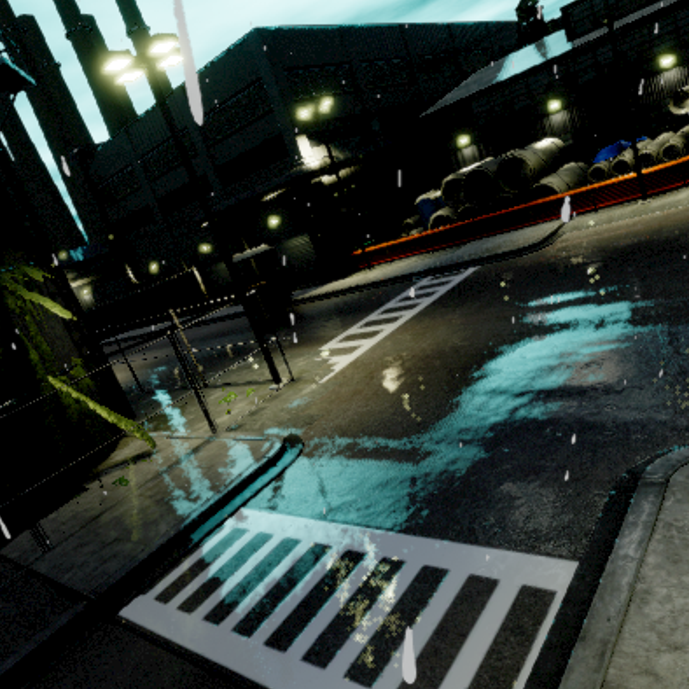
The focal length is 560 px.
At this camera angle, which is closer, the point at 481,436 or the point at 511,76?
the point at 481,436

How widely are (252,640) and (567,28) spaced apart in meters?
38.6

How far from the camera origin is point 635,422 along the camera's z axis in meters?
9.00

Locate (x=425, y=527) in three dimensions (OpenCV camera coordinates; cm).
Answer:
(120, 273, 827)

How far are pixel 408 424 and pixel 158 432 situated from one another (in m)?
8.70

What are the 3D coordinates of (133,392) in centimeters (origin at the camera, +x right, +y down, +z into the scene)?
(-958, 220, 2520)

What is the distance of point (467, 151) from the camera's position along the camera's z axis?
125 feet

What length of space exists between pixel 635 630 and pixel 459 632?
1.85m

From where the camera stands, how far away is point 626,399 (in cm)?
976

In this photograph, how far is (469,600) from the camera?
6.61 m

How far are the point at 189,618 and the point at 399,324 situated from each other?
13.7m

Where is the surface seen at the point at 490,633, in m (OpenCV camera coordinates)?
(1.59, 3.18, 6.05)

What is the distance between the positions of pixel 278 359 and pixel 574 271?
427 inches

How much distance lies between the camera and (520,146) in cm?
3596

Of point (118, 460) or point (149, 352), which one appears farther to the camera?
point (149, 352)

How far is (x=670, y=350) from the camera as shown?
10.9m

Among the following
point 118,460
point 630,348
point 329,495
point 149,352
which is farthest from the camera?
point 149,352

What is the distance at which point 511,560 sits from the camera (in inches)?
276

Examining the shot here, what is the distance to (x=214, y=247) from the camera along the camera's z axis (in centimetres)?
4287

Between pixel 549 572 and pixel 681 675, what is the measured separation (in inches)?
78.2

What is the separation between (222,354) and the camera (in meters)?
26.8

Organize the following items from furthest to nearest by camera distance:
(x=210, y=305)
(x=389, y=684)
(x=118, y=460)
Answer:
1. (x=210, y=305)
2. (x=118, y=460)
3. (x=389, y=684)

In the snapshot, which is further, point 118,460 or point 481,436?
point 118,460
